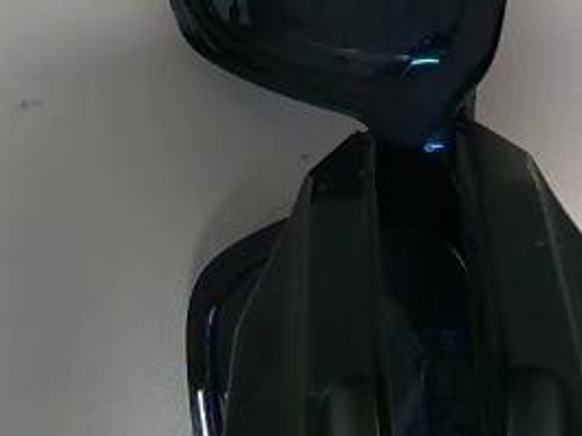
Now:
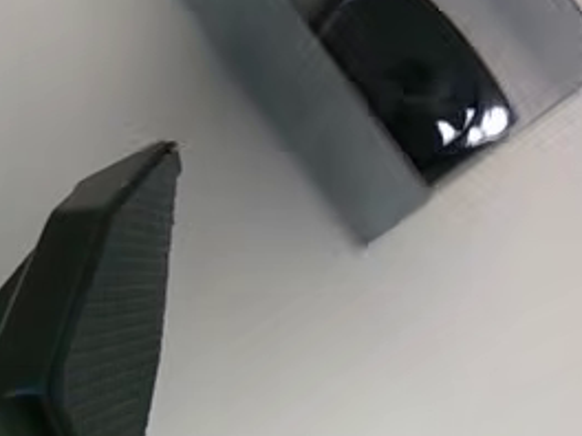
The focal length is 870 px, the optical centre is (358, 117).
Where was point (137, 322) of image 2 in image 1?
on the gripper
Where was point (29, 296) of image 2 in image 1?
on the gripper
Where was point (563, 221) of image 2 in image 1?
out of view
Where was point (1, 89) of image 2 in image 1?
out of view
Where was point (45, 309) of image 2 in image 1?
on the gripper
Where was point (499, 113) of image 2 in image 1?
out of view
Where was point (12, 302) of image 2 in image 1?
on the gripper
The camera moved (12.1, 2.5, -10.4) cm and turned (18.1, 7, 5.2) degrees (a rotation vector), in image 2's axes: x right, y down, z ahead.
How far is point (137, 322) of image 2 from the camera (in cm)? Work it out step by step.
Match in image 1: it moves with the camera, so can't triangulate
Depth ≈ 10.5 cm
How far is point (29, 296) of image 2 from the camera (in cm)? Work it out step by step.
Match in image 1: it moves with the camera, so can't triangulate
Depth ≈ 9.0 cm
